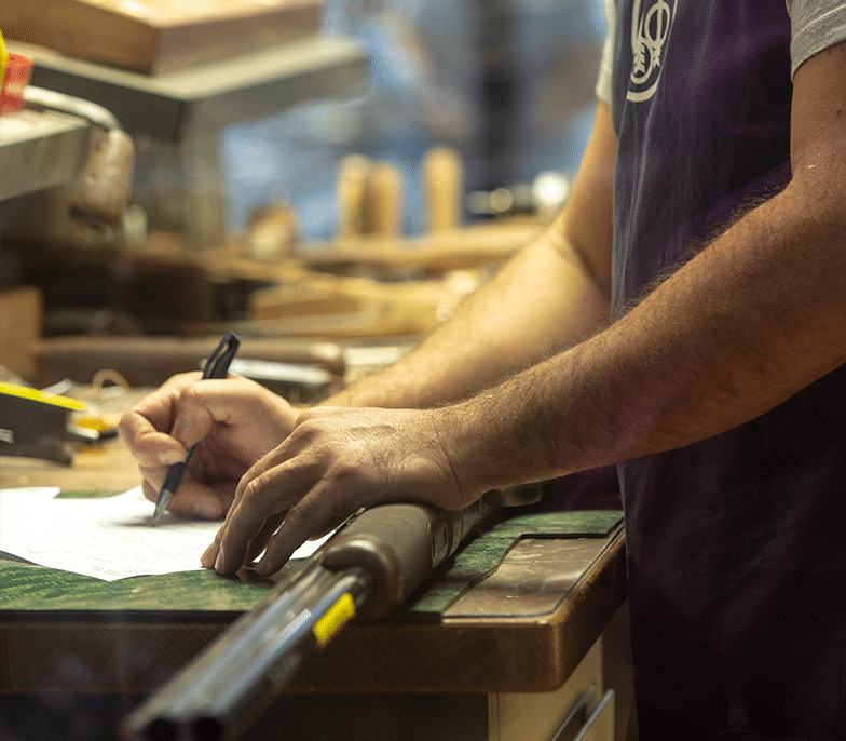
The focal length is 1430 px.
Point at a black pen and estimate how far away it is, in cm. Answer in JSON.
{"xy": [208, 371], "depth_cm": 101.0}
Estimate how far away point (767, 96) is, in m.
0.86
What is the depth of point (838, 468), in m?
0.87
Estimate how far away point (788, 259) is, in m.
0.75
